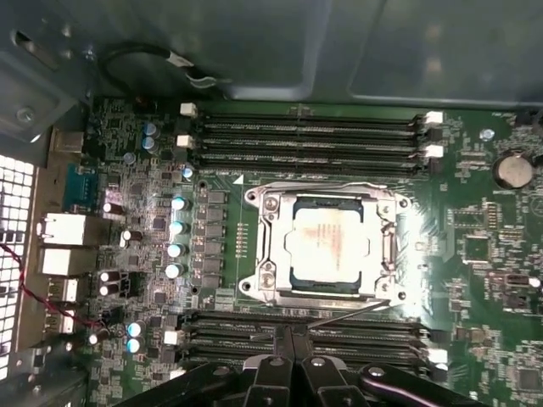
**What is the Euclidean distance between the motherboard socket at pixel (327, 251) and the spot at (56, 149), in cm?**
17.1 centimeters

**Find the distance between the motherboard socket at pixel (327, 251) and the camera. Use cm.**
20.1 centimeters

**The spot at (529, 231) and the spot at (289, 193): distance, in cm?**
15.1 centimeters

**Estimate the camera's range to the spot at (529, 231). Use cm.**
20.6 centimeters

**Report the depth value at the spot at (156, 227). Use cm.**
21.5 centimeters

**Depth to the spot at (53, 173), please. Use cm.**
19.6 centimeters

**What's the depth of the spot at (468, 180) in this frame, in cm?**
21.1 centimeters

